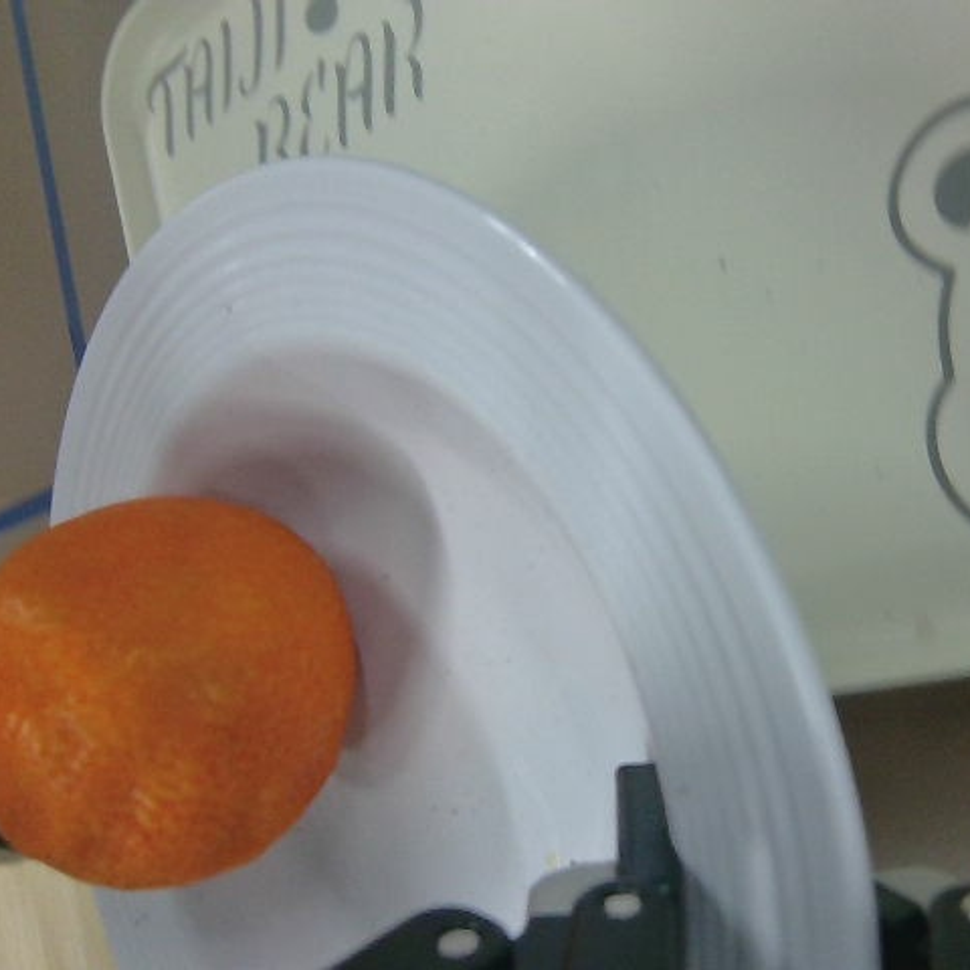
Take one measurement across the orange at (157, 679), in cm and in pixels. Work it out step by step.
Physical size ≈ 6.9 cm
Edge pixels: (157, 498), (157, 886)
Apparent size = 886 − 498 = 388 px
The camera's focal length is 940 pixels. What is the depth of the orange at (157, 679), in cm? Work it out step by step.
Depth = focal length × physical size ÷ apparent size = 940 × 6.9 ÷ 388 = 16.7 cm
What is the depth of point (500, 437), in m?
0.142
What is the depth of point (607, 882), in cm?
11.7
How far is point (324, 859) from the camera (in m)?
0.209
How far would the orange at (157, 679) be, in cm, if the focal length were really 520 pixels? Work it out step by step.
Depth = focal length × physical size ÷ apparent size = 520 × 6.9 ÷ 388 = 9.2 cm
